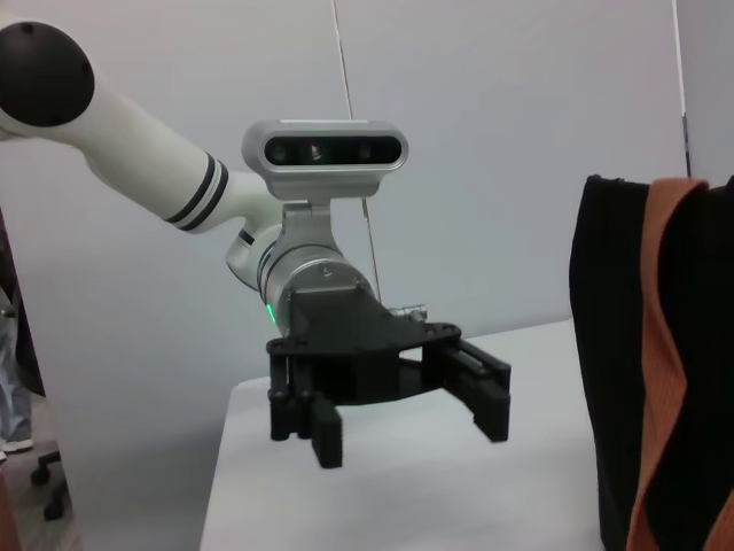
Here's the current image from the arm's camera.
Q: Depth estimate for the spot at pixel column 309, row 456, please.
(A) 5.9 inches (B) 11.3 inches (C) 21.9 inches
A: (C)
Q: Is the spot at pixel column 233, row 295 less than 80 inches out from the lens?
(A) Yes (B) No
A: (A)
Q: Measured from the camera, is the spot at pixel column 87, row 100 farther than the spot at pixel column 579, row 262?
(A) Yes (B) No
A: (A)
